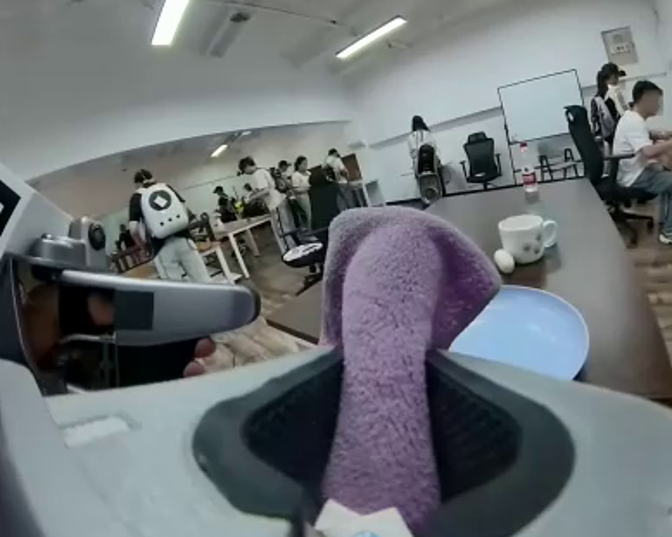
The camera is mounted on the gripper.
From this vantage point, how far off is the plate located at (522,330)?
Roughly 34.2 centimeters from the viewpoint.
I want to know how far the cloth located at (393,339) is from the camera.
9.5 centimeters or so.
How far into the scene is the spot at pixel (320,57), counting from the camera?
Approximately 411.8 centimeters.
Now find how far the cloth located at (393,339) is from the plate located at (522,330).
My estimate is 36.7 centimeters.
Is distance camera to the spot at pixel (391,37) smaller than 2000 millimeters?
no
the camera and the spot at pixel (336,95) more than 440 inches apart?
no
